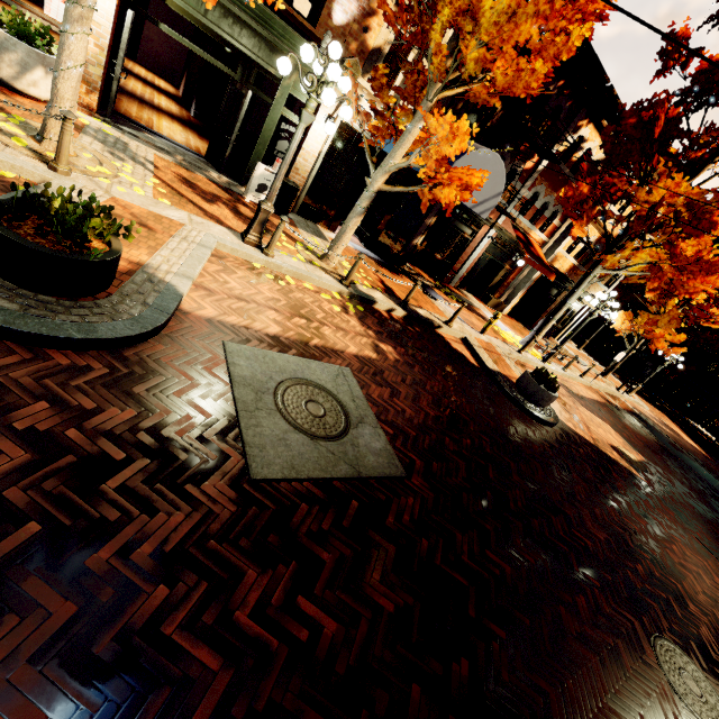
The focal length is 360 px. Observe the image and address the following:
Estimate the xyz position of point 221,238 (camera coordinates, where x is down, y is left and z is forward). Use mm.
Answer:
(-2275, 2593, 6773)

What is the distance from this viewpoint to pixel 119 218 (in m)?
5.38

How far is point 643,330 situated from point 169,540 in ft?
83.7

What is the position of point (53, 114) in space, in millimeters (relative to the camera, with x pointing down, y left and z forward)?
(-3803, 4743, 5570)

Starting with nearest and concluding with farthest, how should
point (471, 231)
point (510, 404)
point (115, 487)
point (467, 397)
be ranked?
point (115, 487) → point (467, 397) → point (510, 404) → point (471, 231)

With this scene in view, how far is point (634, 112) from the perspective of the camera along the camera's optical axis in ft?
35.9

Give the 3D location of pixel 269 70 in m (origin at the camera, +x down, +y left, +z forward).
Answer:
(-7.17, 2.24, 8.91)

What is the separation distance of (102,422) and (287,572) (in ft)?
6.29

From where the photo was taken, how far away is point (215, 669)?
2.14m

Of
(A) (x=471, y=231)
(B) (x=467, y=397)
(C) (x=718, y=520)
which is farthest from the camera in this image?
(A) (x=471, y=231)

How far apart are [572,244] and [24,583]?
22.6 metres

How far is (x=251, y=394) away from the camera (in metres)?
4.12

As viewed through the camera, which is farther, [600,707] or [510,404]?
[510,404]

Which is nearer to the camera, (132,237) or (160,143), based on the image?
(132,237)

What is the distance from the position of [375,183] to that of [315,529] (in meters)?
7.53

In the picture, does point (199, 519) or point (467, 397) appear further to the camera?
point (467, 397)

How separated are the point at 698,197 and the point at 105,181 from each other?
585 inches

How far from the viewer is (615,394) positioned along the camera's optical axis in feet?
65.7

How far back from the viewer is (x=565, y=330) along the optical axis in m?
23.9

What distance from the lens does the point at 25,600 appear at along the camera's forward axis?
1.94 meters

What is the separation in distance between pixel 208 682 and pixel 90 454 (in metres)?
1.74

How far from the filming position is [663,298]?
771 inches

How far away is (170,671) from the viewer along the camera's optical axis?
2033mm
